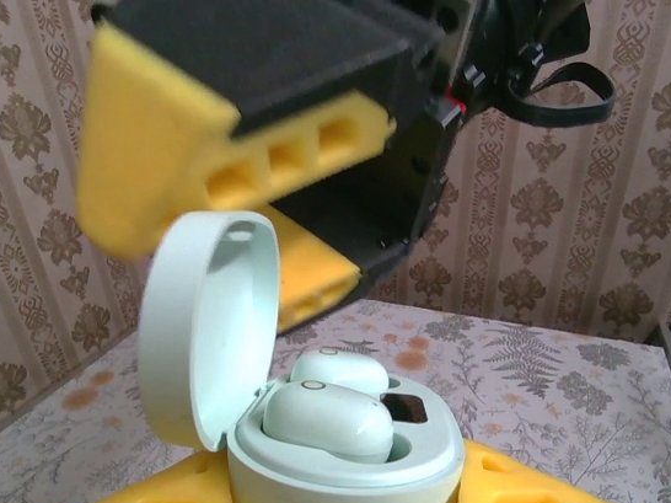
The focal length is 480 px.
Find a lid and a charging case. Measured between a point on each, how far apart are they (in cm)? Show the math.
Lid: pixel (209, 325), depth ~ 8.5 cm
Charging case: pixel (343, 498), depth ~ 6.2 cm
Offset across the image ~ 3.1 cm
Depth offset = 8.5 - 6.2 = 2.3 cm
Straight-line distance = sqrt(offset across the image**2 + depth offset**2) = sqrt(3.1**2 + 2.3**2) = 3.9 cm
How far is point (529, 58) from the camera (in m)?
0.15
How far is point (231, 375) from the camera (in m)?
0.09
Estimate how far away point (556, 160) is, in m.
0.62
